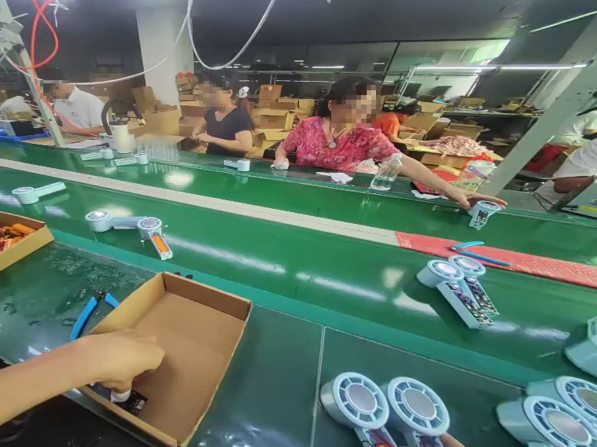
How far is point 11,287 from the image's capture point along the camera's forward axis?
370mm

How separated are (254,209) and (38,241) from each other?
0.57 meters

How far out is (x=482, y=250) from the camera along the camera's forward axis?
0.82m

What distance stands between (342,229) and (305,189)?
646mm

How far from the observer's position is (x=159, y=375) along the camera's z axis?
33.0cm

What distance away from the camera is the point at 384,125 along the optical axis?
3.02 metres

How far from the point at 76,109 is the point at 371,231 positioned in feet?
6.45

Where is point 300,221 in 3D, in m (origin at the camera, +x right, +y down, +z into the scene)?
(0.001, -0.010, 0.769)

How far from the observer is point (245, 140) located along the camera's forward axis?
1.29 meters

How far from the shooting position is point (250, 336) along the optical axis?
423mm

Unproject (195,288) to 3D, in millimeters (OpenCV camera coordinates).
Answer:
(-178, 154, 419)

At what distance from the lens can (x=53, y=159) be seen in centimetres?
113.6

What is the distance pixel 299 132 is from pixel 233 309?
1.10m

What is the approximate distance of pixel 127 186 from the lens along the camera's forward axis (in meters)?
0.74

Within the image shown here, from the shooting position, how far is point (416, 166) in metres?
1.07

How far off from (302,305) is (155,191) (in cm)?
63.8

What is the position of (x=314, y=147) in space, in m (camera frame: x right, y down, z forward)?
(0.075, -0.478, 1.197)
